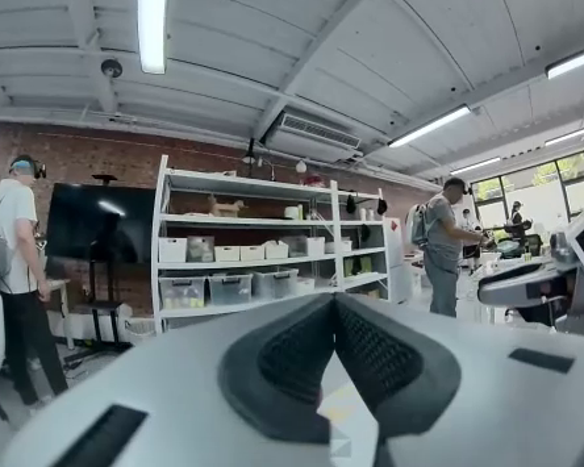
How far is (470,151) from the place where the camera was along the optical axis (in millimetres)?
2762

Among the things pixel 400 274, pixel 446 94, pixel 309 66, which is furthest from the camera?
pixel 400 274

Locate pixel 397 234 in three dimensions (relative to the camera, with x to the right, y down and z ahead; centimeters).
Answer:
(180.5, 6.9, 310.6)

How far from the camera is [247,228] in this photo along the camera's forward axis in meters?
2.56

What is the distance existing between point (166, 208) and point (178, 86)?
135.1 centimetres

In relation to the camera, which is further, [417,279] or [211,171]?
[417,279]

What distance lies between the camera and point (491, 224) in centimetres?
380.1

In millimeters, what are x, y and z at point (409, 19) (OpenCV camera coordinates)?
(871, -1708, 823)

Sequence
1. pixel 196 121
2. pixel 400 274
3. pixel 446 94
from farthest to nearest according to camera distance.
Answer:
1. pixel 400 274
2. pixel 196 121
3. pixel 446 94

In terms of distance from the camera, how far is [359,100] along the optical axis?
197.6cm

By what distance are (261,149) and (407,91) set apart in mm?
2087

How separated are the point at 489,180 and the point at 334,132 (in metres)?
4.99

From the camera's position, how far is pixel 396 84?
1.61m

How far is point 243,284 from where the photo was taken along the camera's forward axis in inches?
77.29

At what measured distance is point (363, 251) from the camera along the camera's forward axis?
272.0 cm

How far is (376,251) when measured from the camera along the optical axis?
300.3cm

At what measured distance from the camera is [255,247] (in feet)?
6.62

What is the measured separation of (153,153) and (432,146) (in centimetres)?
456.3

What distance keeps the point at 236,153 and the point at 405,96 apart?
238.9 cm

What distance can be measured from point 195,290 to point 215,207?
0.79m

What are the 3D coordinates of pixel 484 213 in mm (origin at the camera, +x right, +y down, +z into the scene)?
(5315, -326, 3930)

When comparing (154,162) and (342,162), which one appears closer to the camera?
(154,162)

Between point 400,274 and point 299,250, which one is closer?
point 299,250
